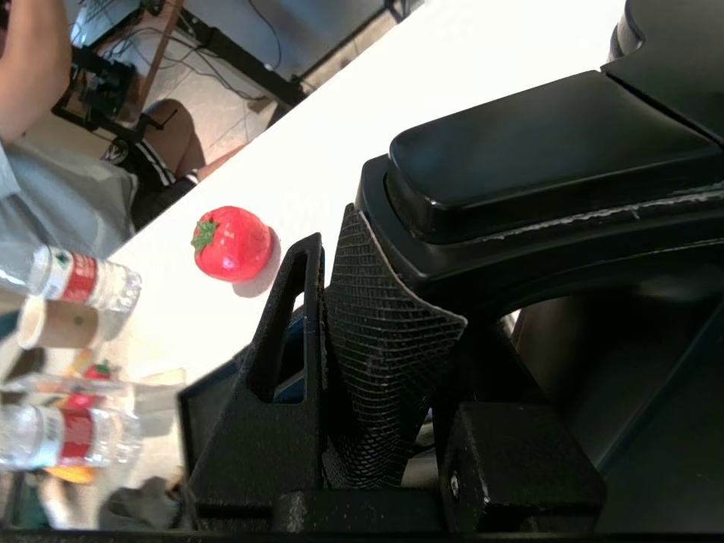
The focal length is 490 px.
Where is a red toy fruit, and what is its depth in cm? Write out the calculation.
Position in the image: (231, 242)
Endpoints: (196, 227), (267, 263)
Apparent size = √((267 − 196)² + (263 − 227)²) = 80 px
Physical size ≈ 7.8 cm
Depth = focal length × physical size / apparent size = 490 × 7.8 / 80 = 47.8 cm
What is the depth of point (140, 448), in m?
0.58
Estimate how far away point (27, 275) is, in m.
0.57
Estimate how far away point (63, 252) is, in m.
0.61
